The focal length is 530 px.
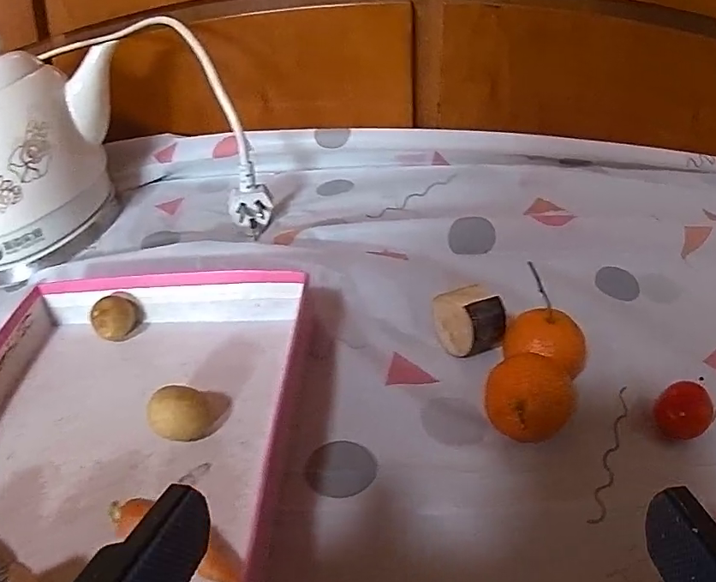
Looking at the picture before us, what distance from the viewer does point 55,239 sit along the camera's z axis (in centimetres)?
37.0

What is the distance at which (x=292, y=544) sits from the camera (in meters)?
0.182

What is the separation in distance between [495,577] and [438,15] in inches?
16.47

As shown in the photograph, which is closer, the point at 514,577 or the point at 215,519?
the point at 514,577

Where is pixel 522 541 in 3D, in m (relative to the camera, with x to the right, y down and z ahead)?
(0.061, 0.095, 0.178)

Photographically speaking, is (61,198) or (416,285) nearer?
(416,285)

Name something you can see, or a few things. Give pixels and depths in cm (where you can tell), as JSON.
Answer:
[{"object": "tomato", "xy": [683, 411], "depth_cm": 20.3}, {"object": "pink tray", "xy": [268, 422]}]

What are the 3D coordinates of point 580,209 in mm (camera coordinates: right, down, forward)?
(166, -64, 369)

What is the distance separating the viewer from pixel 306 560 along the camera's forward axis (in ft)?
0.580

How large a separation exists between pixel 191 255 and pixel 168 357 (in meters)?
0.076

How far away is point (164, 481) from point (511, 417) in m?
0.151

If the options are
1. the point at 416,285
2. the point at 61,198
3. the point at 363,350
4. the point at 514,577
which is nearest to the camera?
the point at 514,577

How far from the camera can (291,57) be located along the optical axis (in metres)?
0.435

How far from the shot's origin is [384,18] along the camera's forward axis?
408 millimetres

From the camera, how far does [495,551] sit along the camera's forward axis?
17.5cm

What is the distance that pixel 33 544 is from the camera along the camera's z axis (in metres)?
0.180

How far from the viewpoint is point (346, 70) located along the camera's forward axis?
0.439m

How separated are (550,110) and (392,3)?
17.1 centimetres
